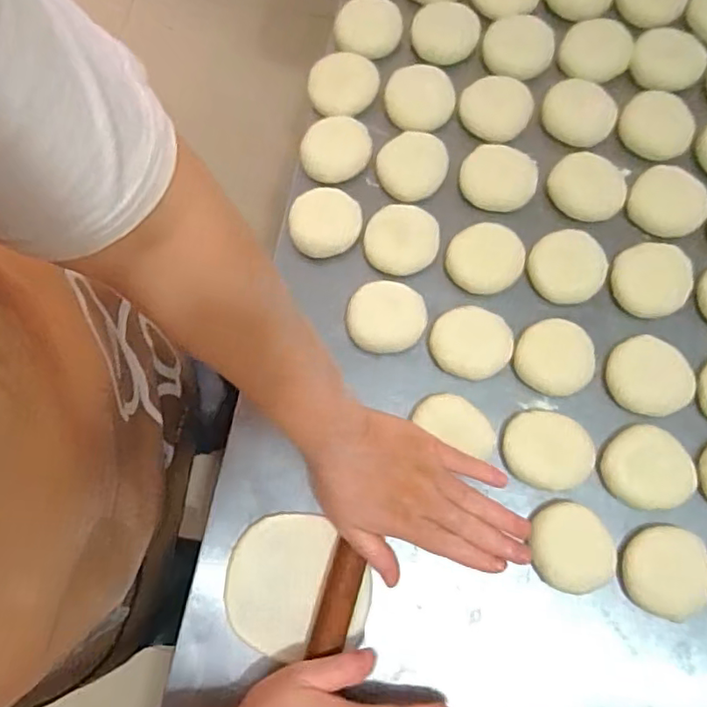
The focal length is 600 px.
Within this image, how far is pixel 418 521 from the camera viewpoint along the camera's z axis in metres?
0.436

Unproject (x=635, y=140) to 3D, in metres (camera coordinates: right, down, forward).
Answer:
(0.274, -0.207, 0.578)

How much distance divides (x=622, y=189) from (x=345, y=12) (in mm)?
333

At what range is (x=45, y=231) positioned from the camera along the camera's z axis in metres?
0.257

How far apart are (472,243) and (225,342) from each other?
27.7cm

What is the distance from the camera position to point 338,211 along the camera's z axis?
1.830 ft

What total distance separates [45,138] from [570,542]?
0.444m

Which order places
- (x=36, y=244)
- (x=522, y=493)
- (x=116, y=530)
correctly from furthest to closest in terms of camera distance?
(x=522, y=493) > (x=116, y=530) > (x=36, y=244)

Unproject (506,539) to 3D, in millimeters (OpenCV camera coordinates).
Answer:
(112, 136, 436)

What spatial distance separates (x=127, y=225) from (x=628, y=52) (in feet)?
1.825

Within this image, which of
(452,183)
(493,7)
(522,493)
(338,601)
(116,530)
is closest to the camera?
(116,530)

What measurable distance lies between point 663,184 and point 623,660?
0.417 m

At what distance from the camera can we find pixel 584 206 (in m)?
0.564

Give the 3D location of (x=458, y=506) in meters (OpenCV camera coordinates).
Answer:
(0.078, 0.113, 0.441)

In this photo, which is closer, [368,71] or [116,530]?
[116,530]

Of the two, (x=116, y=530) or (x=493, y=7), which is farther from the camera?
(x=493, y=7)

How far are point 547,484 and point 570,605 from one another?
0.320 feet

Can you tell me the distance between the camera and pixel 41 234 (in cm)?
25.9

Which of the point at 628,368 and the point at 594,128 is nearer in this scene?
the point at 628,368

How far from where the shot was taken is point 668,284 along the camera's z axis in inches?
20.70

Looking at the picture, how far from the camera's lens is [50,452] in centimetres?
27.4

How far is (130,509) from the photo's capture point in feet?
1.406

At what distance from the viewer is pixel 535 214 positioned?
56.8 cm
